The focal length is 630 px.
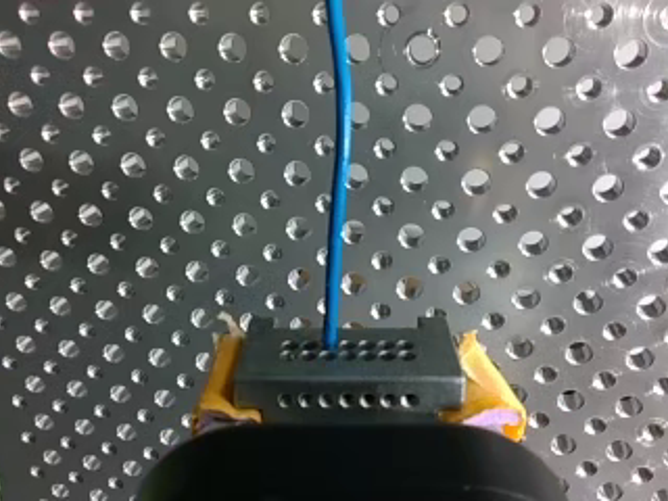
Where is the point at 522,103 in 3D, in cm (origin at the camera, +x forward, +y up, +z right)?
(19.4, 4.5, 5.8)

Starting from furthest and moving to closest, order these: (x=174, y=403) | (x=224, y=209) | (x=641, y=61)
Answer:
1. (x=174, y=403)
2. (x=224, y=209)
3. (x=641, y=61)

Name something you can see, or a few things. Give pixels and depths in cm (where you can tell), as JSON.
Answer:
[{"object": "cable", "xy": [341, 188]}, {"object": "table", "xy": [568, 259], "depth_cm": 20.9}]

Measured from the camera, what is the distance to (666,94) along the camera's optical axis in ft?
0.612

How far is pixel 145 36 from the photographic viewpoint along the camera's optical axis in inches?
8.20

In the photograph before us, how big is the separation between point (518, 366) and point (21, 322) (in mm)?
201

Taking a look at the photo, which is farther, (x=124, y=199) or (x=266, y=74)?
(x=124, y=199)

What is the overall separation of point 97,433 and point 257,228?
0.130 metres

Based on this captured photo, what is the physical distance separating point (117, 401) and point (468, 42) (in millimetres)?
201

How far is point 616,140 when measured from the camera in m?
0.193

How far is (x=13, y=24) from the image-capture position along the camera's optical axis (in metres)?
0.215

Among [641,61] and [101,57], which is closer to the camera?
[641,61]

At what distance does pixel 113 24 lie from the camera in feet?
0.684

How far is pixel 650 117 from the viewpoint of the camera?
18.9cm

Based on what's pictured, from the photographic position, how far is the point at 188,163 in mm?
224

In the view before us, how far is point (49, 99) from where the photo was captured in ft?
0.731

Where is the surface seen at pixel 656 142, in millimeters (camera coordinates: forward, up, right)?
(191, 32, 97)

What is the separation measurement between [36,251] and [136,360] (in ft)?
0.191
